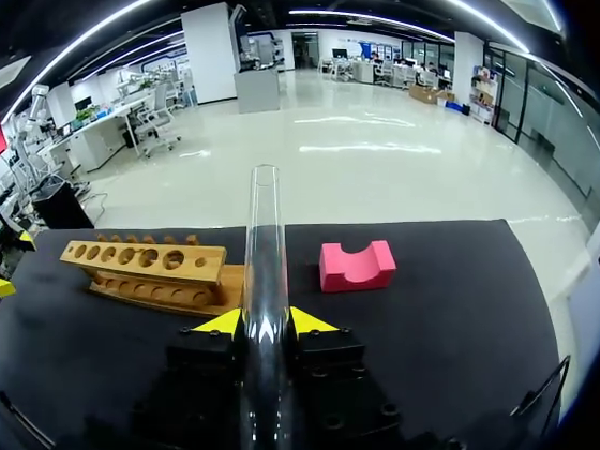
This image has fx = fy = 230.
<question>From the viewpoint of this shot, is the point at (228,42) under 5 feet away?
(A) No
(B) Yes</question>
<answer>A</answer>
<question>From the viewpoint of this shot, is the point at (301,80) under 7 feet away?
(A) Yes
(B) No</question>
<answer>B</answer>
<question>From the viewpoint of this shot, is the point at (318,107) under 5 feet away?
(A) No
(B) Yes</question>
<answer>A</answer>
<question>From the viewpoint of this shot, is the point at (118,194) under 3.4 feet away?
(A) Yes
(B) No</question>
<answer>B</answer>
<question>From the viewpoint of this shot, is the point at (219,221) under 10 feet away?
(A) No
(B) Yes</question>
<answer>B</answer>
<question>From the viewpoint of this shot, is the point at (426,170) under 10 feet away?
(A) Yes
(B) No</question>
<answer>A</answer>
